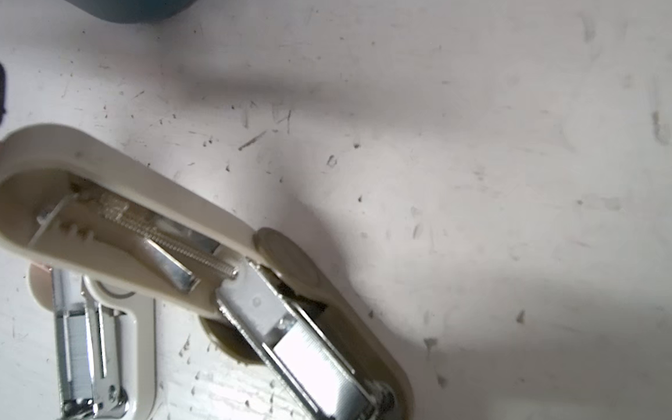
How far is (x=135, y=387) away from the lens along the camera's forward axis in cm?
13.3

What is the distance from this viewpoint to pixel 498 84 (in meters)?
0.111

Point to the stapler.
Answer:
(103, 157)

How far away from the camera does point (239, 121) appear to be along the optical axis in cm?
14.1

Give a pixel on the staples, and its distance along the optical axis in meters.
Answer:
[313, 359], 0.102 meters

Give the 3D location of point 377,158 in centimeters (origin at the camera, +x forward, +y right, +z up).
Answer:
(12.1, 1.3, 1.5)

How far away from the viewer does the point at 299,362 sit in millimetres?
103

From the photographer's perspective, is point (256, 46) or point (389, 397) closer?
point (389, 397)

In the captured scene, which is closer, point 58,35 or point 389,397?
point 389,397

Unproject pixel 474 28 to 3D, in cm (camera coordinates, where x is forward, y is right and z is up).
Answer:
(11.6, 4.2, 5.1)

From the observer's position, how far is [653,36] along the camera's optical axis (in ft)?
0.326

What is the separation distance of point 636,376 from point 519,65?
0.269 ft

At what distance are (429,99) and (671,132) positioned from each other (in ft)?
0.205

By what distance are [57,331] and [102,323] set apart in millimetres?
15

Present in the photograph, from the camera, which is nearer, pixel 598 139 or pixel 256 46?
pixel 598 139

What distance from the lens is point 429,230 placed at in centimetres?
11.3

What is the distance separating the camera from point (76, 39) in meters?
0.176

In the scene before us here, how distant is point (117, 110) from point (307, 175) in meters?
0.089

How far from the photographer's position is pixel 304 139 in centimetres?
13.1
